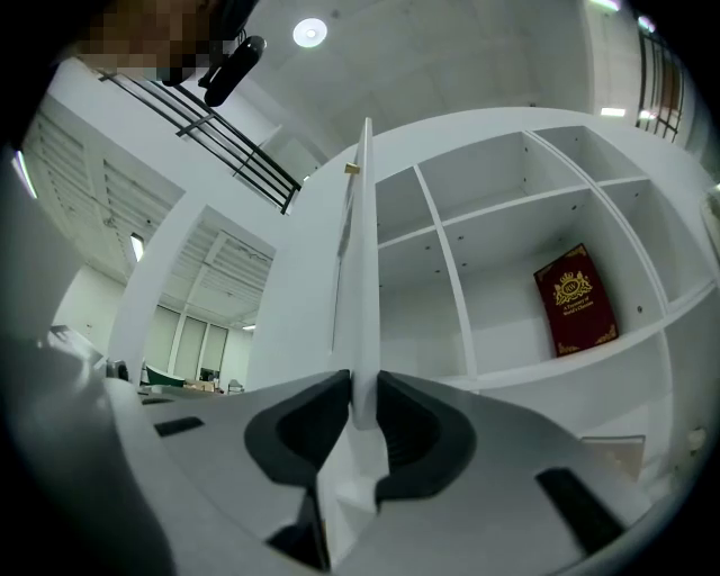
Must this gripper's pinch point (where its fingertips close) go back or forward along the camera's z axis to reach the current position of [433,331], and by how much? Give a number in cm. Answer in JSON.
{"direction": "forward", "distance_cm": 39.1}

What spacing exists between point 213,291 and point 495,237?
4.343 m

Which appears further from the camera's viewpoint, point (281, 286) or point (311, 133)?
point (311, 133)

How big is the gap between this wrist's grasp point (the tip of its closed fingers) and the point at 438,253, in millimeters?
415

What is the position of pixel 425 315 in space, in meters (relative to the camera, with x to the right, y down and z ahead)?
(0.204, 0.093, 0.531)

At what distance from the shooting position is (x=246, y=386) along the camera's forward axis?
101.3 cm

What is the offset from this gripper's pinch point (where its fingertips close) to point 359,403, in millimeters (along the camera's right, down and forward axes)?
(4, 26, -5)

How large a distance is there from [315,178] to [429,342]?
7.916 ft

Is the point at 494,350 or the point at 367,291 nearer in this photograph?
the point at 367,291

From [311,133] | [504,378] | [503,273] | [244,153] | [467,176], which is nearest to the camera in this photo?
[504,378]

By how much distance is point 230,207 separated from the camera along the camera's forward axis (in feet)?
4.049

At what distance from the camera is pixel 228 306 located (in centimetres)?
364.4

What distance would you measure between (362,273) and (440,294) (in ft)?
1.541

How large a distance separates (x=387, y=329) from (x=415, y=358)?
0.466 feet

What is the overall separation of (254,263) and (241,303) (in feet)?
6.487

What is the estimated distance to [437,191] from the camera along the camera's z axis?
1.887ft

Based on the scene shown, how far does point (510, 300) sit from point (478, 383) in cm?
33.2

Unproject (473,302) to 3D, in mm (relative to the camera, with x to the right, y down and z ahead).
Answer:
(333, 45, 463)

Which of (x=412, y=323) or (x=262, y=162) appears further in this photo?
(x=262, y=162)

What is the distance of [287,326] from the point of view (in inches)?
38.20

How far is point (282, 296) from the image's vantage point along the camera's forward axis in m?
1.156

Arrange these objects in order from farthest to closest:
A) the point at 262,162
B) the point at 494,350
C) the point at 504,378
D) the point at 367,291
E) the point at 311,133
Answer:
the point at 311,133 → the point at 262,162 → the point at 494,350 → the point at 504,378 → the point at 367,291

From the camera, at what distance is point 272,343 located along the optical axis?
1.002 m

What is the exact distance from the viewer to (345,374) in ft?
0.350

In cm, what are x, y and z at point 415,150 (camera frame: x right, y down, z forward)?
(37.8, -98.9, 100.1)

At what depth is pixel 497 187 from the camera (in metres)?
0.506

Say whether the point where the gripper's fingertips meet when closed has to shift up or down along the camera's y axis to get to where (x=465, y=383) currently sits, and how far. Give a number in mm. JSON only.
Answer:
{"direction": "down", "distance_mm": 93}
